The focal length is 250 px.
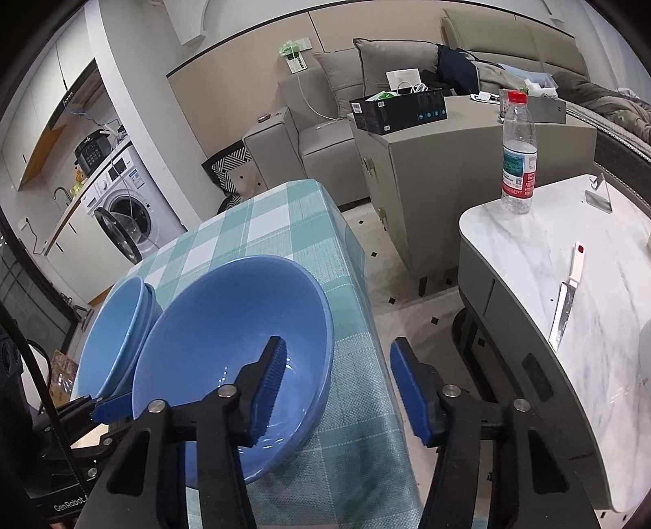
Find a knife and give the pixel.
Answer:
[566,301]

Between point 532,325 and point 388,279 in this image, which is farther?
point 388,279

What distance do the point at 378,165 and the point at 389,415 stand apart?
1.786ft

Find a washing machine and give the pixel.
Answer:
[126,204]

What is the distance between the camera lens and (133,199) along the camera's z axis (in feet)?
3.415

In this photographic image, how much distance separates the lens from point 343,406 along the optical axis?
174 millimetres

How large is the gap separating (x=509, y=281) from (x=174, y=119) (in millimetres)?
1847

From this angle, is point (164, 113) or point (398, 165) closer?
point (398, 165)

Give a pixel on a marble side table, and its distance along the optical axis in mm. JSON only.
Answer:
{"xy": [529, 244], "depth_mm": 312}

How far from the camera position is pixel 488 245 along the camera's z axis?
0.339m

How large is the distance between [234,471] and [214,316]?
0.579ft

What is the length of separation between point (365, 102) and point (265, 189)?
146.0cm

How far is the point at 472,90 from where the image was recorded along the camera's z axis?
0.748 meters

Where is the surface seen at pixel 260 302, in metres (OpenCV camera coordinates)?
(-0.062, 0.017, 0.197)

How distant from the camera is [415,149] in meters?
0.390

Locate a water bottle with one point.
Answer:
[518,155]

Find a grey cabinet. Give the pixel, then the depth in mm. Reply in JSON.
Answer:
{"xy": [448, 155], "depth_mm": 399}

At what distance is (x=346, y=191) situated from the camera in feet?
3.495

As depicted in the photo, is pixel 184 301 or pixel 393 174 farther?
pixel 393 174

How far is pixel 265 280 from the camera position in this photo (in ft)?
0.616

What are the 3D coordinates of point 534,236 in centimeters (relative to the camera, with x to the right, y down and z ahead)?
(33.5, -7.6, 32.0)

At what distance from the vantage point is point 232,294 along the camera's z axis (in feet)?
0.654
